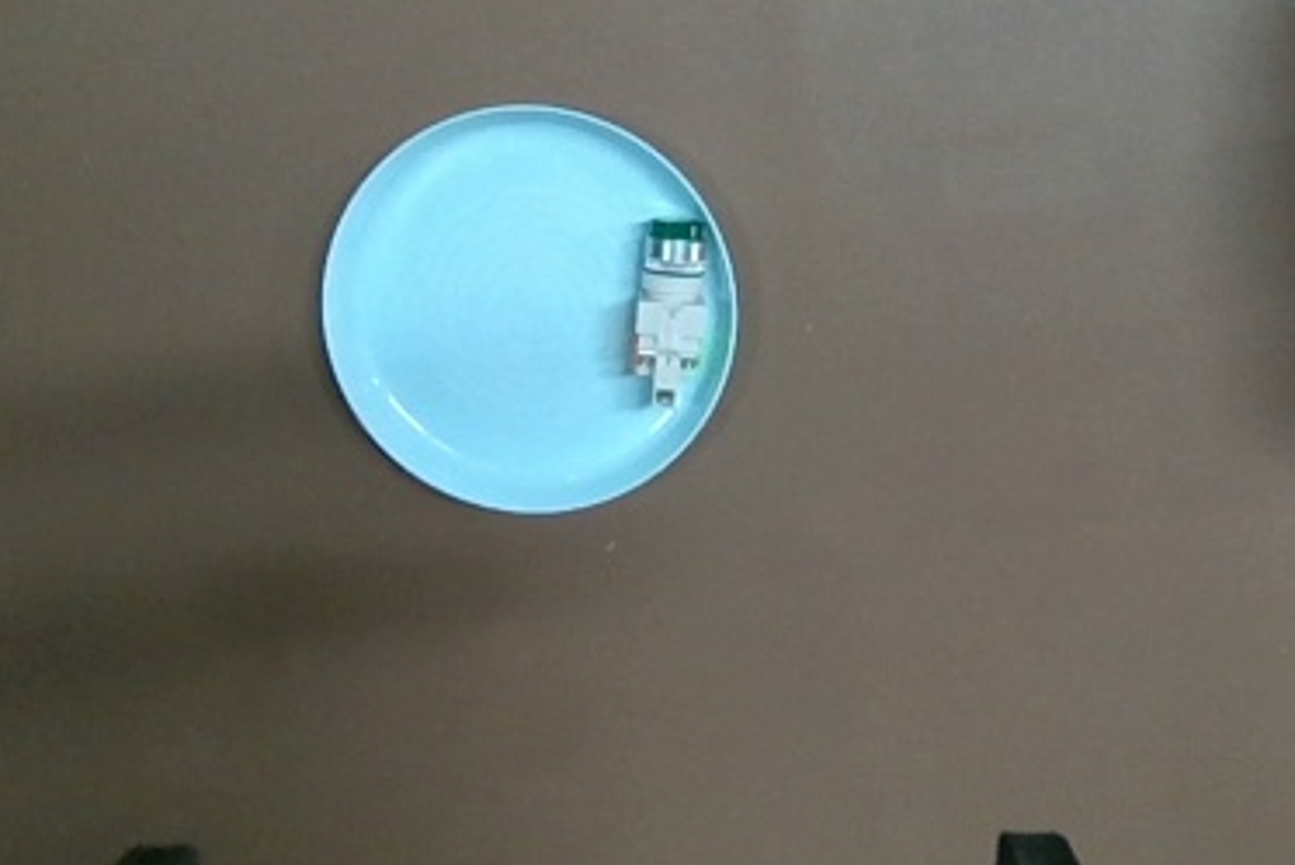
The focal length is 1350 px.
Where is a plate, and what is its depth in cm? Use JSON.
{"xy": [484, 262], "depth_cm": 60.9}
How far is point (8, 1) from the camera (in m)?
0.586
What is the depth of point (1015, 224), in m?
0.607
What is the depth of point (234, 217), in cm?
60.7
